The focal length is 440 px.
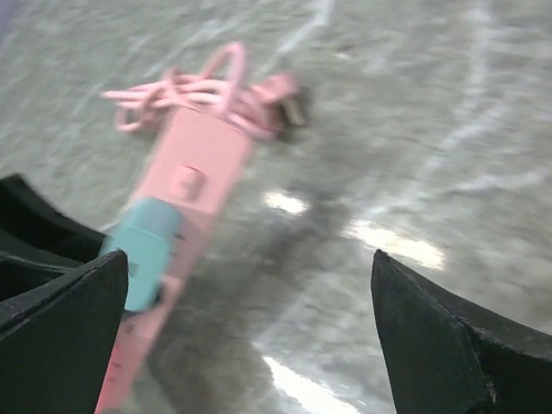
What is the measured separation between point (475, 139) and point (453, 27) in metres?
0.08

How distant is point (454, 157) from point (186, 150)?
0.16 m

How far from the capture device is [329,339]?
269 millimetres

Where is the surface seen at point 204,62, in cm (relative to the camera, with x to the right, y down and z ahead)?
(-6.3, -12.6, 38.2)

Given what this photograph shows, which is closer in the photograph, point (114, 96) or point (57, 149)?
point (114, 96)

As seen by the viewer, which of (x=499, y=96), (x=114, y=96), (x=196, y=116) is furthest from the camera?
(x=114, y=96)

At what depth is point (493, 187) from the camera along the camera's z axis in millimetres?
250

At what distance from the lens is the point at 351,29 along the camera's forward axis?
32.2 centimetres

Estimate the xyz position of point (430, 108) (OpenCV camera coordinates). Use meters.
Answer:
(0.097, -0.062, 0.279)

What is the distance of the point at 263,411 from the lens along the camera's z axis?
27.6 centimetres

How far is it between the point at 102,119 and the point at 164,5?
129mm

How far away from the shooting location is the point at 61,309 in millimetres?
101

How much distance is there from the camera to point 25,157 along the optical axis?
0.48m

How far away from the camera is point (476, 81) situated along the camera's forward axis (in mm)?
270

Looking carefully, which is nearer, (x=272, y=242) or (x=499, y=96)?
(x=499, y=96)

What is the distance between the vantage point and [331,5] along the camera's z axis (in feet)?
1.10

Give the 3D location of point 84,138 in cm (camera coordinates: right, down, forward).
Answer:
(-19.3, -6.9, 43.4)

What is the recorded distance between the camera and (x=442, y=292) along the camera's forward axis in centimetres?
10.8

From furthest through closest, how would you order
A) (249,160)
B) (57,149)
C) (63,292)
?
(57,149) > (249,160) > (63,292)

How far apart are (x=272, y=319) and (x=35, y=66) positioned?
1.445 feet

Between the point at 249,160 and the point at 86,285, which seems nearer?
the point at 86,285

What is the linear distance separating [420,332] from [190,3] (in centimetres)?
39.9

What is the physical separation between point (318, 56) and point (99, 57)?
0.26 m
